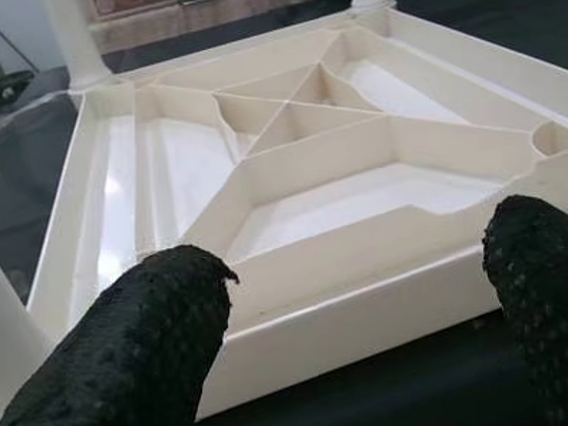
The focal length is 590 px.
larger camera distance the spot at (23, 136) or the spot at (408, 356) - the spot at (23, 136)
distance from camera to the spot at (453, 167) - 34.8 cm
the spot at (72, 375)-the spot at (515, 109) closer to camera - the spot at (72, 375)
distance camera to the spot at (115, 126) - 57.7 cm
